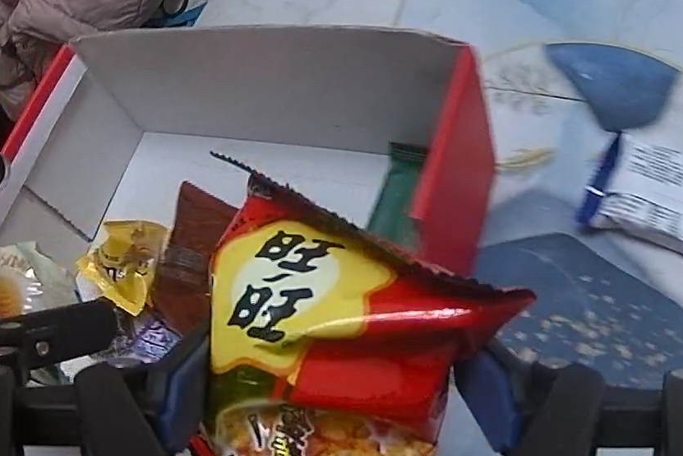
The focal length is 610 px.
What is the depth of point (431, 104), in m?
0.32
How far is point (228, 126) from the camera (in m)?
0.42
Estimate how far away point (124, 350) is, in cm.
36.0
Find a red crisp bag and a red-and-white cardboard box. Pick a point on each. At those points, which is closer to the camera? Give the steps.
Red crisp bag: at (337, 336), depth ≈ 12.0 cm
Red-and-white cardboard box: at (127, 117), depth ≈ 44.8 cm
Compare the depths: 12.0 < 44.8
Closer: red crisp bag
